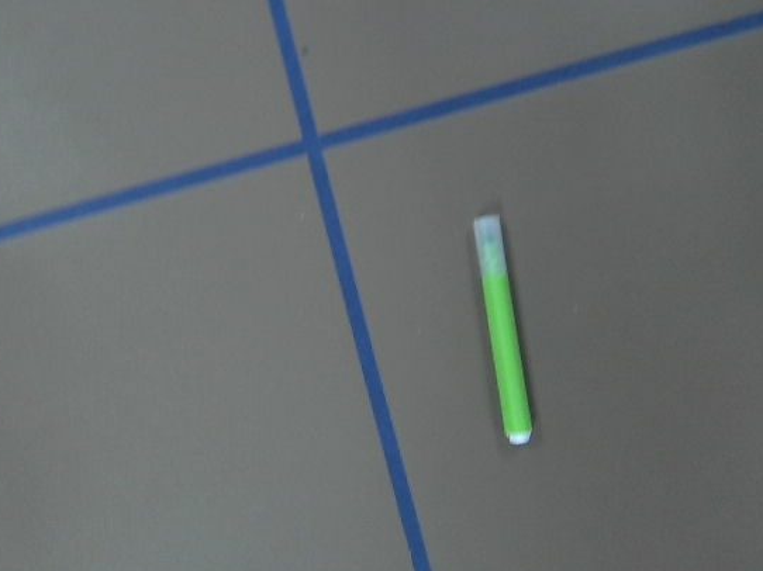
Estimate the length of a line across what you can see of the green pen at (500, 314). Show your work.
Real size ~ 14.0 cm
Endpoints: (485, 215), (520, 443)
Size in pixels = sqrt((520 - 485)**2 + (443 - 215)**2) = 231 px
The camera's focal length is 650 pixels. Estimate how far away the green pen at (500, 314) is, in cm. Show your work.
Depth = focal length * real size / size in pixels = 650 * 14.0 / 231 = 39.4 cm
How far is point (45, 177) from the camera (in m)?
0.430
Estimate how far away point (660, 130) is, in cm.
40.9
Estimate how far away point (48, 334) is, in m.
0.425
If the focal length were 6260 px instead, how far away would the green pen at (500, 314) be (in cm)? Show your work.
Depth = focal length * real size / size in pixels = 6260 * 14.0 / 231 = 379.4 cm
